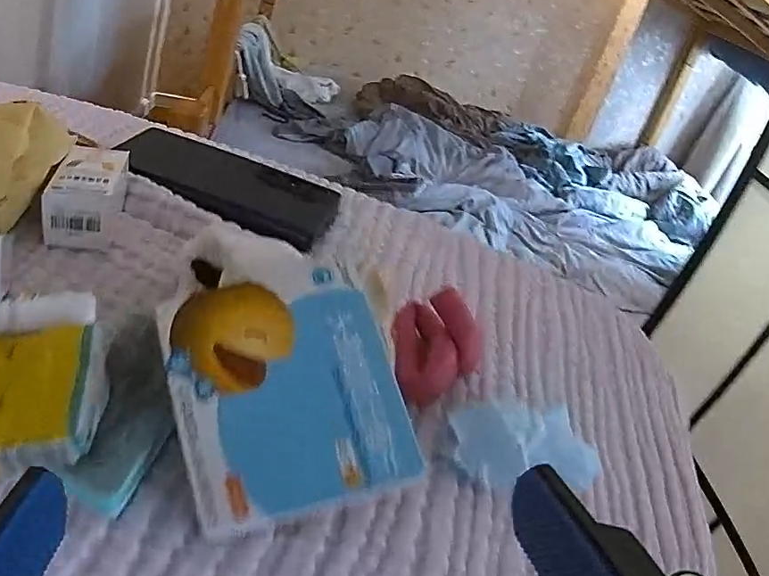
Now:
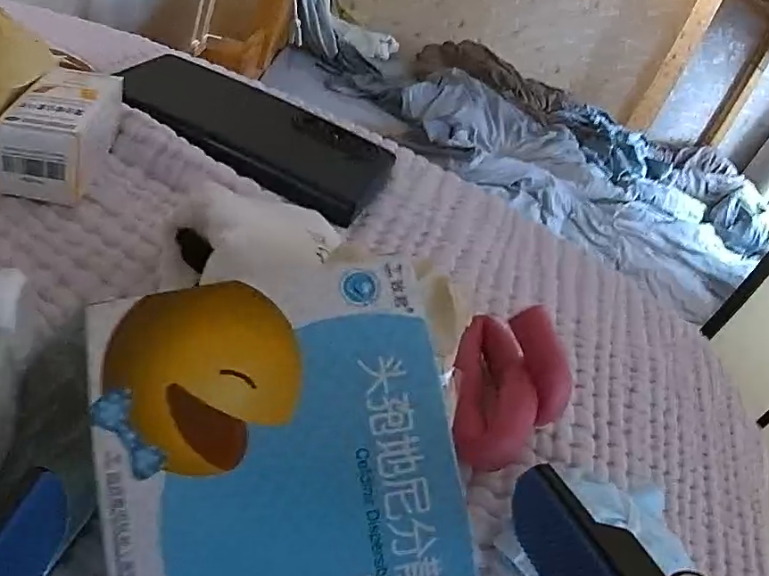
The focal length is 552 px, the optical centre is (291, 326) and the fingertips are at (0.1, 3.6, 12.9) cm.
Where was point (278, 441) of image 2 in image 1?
[284, 367]
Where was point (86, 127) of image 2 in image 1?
[112, 191]
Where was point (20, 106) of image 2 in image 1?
[61, 178]
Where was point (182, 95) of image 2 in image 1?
[168, 161]
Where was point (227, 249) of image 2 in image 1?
[233, 266]
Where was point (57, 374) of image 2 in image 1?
[128, 355]
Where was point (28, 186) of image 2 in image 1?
[70, 238]
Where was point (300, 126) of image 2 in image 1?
[263, 178]
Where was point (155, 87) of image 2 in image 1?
[146, 156]
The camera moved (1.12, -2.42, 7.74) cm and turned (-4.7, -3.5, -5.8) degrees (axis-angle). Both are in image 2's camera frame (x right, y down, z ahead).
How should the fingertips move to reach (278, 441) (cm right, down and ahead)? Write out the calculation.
Same point in image 1: (284, 367)
Lens distortion: small
Without the rotation = (284, 367) rotated by (4.7, 3.5, 5.8) degrees = (316, 323)
Disparity in y = 323 − 441 = -118 px
Pixels from centre = 323 − 326 = -3 px
Depth = (focal length × move down − pixels from centre × move ahead) ÷ disparity = (552 × (-2.42) − (-3) × 7.74) ÷ (-118) = (-1335.84 − (-23.22)) ÷ (-118) = -1312.62 ÷ (-118) = 11.1 cm
Right of the camera = (x − centre x) × depth ÷ focal length = (278 − 291) × 11.1 ÷ 552 = -0.3 cm
Down from the camera = (y − centre y) × depth ÷ focal length = (441 − 326) × 11.1 ÷ 552 = 2.3 cm
From the fingertips = (right, down, depth) − fingertips = (-0.3, 2.3, 11.1) − (0.1, 3.6, 12.9) = (-0.4, -1.3, -1.8) cm
If I closed now, would that point be between the fingertips? maybe
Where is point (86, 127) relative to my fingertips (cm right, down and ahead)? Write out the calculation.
Same point in image 1: (112, 191)
Lens distortion: too large to triangulate
Depth by eye ≈ 18.9 cm
Right of the camera ≈ -7.8 cm
Down from the camera ≈ -7.6 cm
From the fingertips = (right, down, depth) − fingertips = (-7.8, -7.6, 18.9) − (0.1, 3.6, 12.9) = (-7.9, -11.2, 6.0) cm
If I closed now, would that point be between the fingertips? no
